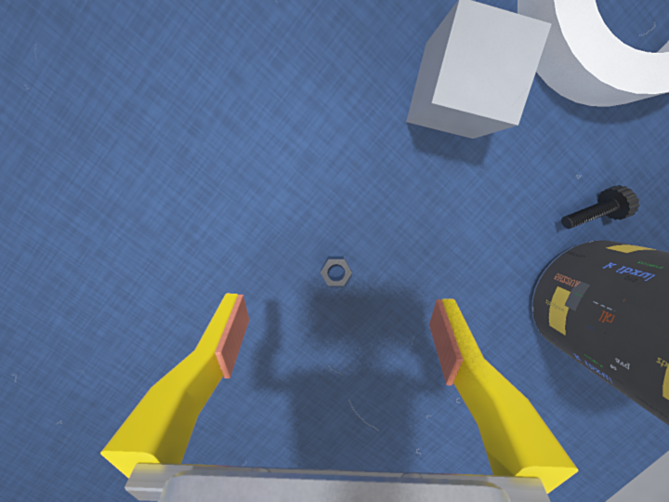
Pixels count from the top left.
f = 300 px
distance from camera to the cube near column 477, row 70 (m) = 0.12
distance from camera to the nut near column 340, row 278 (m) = 0.18
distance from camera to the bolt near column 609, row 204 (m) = 0.17
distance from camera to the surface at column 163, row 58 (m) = 0.15
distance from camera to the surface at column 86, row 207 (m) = 0.17
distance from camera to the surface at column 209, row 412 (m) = 0.20
